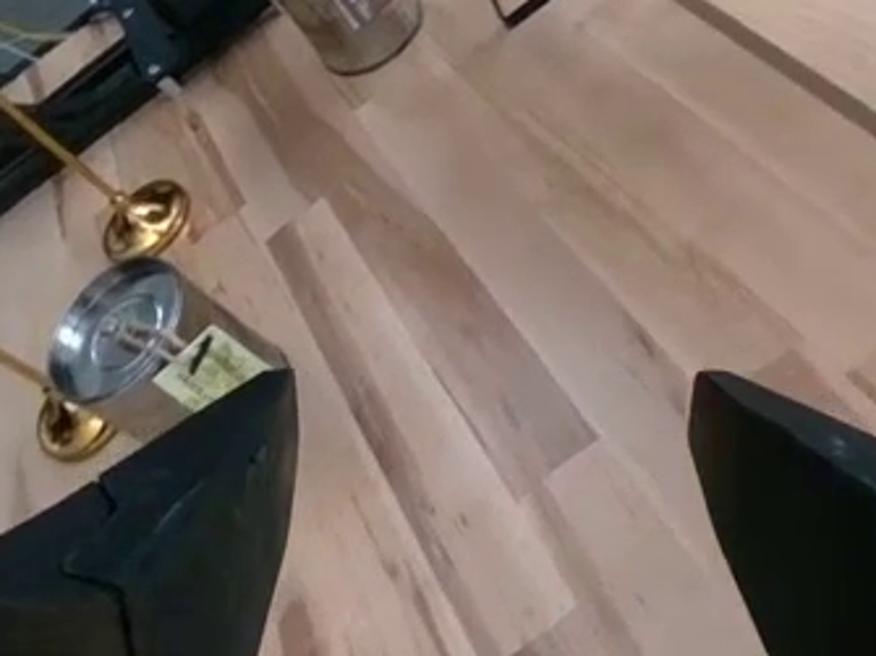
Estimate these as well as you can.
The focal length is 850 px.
To separate the paper tag at <218, 361> from the gripper, is it good advice to move the paper tag at <218, 361> toward the camera image's right? -> no
In which direction, left or right, would the paper tag at <218, 361> travel across the frame if it were taken away from the middle? -> left
